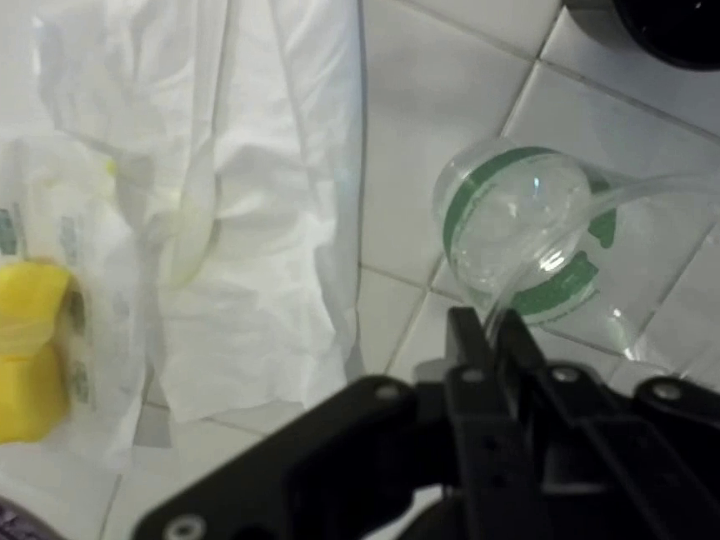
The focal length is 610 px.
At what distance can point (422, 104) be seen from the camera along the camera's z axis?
0.260 m

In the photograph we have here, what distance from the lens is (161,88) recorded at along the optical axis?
0.828ft

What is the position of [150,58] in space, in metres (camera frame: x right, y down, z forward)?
(-0.083, -0.084, 0.248)

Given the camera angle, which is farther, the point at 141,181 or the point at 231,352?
the point at 231,352

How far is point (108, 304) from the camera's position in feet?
0.916

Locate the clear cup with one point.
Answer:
(562, 274)

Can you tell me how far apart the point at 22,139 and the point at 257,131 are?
0.327 ft

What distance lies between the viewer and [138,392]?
29.0cm

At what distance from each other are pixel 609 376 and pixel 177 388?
0.224 meters

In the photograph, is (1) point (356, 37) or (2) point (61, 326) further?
(2) point (61, 326)

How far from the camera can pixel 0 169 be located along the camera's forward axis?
0.265 metres

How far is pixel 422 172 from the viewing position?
0.272m

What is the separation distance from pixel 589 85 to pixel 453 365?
17.0 cm

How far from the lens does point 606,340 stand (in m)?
0.308

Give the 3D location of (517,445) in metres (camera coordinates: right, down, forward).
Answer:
(0.025, 0.028, 0.096)

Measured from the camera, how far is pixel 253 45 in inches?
9.56

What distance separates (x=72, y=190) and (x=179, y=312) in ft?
0.230

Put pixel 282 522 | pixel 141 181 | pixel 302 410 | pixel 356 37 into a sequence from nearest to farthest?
pixel 282 522
pixel 356 37
pixel 141 181
pixel 302 410
